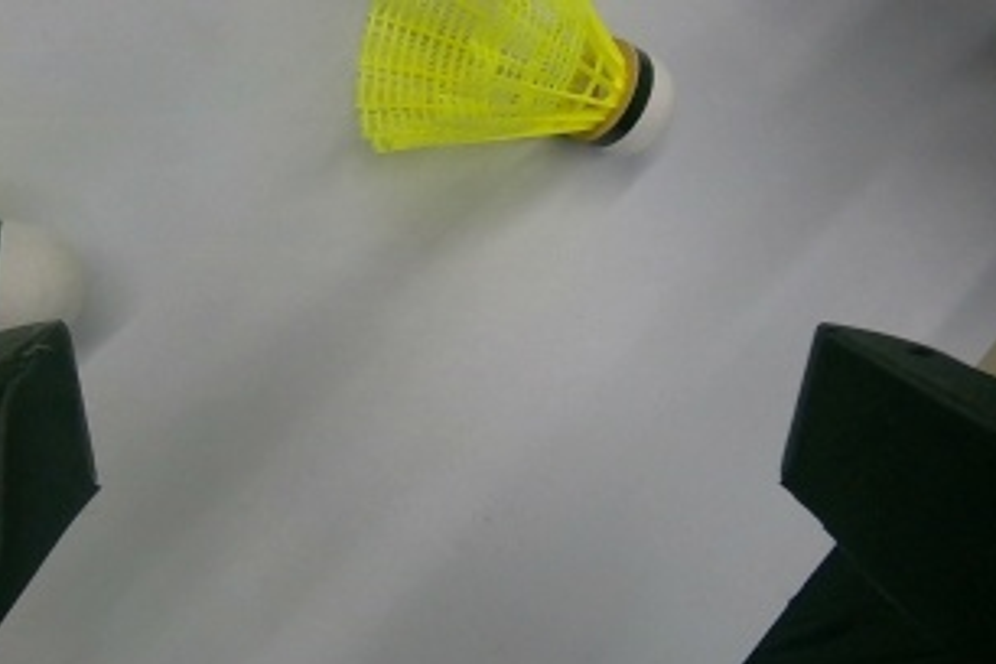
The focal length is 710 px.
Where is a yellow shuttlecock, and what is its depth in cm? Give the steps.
Location: (480, 69)
Edge pixels: (359, 76), (668, 76)
Apparent size = 668 − 359 = 309 px
True size ≈ 8.0 cm
Distance from the camera = focal length × true size ÷ apparent size = 710 × 8.0 ÷ 309 = 18.4 cm
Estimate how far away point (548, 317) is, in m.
0.202
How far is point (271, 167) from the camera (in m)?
0.180
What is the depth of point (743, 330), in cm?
21.9
